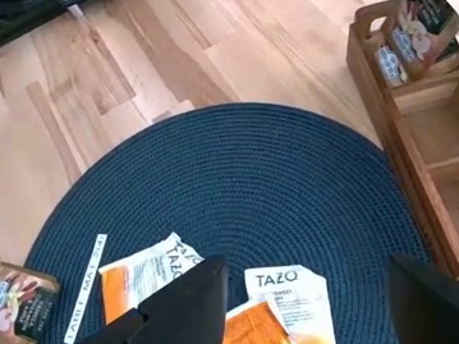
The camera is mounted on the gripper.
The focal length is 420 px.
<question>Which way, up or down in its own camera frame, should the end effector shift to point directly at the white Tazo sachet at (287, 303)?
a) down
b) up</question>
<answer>a</answer>
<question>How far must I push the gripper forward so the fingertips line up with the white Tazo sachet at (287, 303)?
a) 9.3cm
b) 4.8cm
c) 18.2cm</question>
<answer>c</answer>
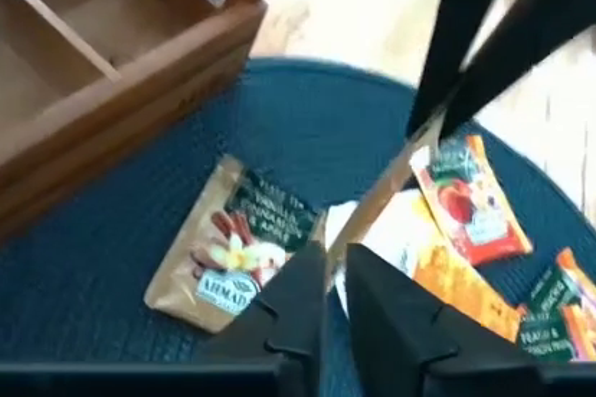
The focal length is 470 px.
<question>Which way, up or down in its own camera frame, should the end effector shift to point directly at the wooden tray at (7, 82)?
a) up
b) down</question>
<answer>a</answer>
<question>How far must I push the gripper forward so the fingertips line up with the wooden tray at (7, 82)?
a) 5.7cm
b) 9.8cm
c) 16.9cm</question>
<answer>b</answer>
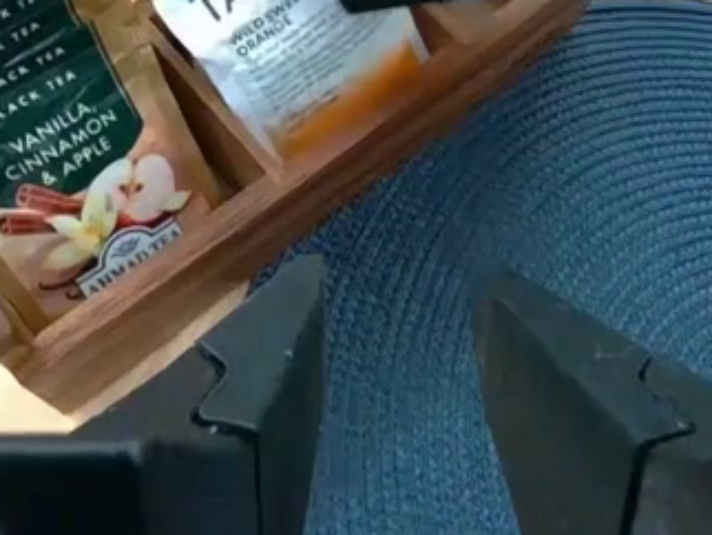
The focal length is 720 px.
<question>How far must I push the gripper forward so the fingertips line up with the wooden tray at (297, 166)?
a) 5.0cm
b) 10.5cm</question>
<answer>b</answer>
